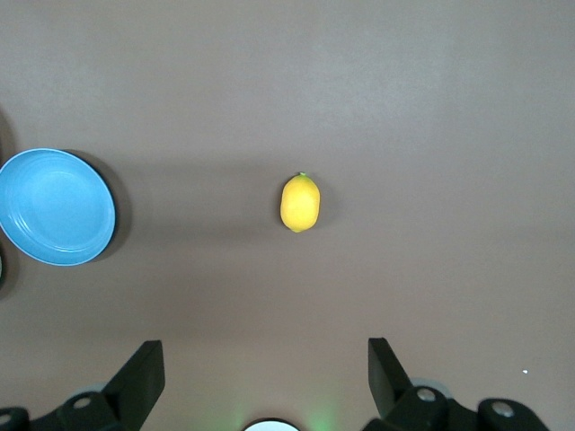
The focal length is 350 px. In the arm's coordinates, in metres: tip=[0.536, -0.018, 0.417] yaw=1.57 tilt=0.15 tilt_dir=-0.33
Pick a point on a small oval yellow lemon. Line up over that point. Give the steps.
Small oval yellow lemon: pixel (300, 197)
Spot straight below the gripper: (291, 194)
Error right in the picture: about 0.014 m
Error up in the picture: about -0.002 m
Picture right, in the arm's axes = (cos(yaw), sin(yaw)) = (cos(1.57), sin(1.57)) = (0.001, 1.000)
Picture up, in the arm's axes = (-sin(yaw), cos(yaw)) = (-1.000, 0.001)
Move = error right * picture right + error up * picture up = 0.014 * (0.001, 1.000) + (-0.002) * (-1.000, 0.001) = (0.002, 0.014) m
Target = tip + move = (0.536, -0.018) + (0.002, 0.014) = (0.538, -0.004) m
Distance to move = sqrt(0.002^2 + 0.014^2) = 0.014 m
Lined up to begin with (within 0.02 m)? 0.014 < 0.02, so yes
